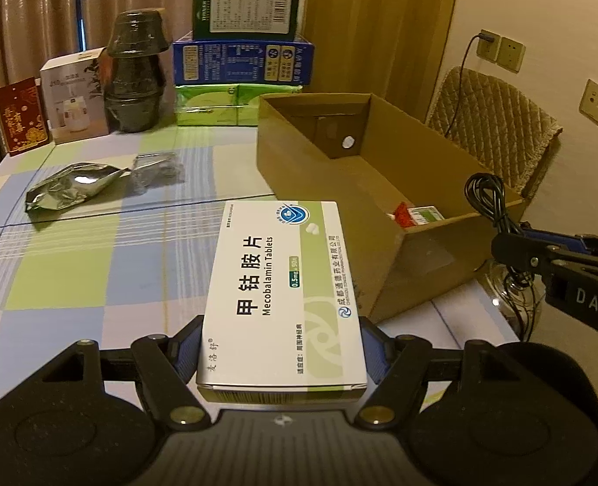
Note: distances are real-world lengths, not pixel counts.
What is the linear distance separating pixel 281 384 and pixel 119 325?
0.246 m

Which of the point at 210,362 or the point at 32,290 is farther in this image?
the point at 32,290

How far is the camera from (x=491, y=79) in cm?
69.5

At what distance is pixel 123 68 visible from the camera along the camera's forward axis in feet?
1.628

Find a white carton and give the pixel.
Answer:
[73,96]

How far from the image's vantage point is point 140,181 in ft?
1.475

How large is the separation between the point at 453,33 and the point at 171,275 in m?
1.070

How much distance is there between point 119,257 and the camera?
35.5 centimetres

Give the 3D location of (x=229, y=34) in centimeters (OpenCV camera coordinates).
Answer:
(-12.8, -40.0, 52.1)

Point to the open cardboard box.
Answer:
[332,171]

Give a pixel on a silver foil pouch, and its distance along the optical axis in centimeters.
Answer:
(68,186), 38.7 centimeters

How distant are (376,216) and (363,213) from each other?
1.8cm

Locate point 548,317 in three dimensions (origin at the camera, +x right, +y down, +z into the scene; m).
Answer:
(0.662, 0.194, 0.655)

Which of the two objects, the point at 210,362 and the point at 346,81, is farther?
the point at 346,81

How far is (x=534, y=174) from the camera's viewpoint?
2.132ft

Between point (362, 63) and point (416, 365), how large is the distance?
94.2 cm

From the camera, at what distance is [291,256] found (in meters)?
0.164

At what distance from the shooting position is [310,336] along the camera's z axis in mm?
132

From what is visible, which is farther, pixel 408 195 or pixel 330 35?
pixel 330 35

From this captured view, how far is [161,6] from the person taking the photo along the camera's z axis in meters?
1.123

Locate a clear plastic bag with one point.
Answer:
[156, 169]
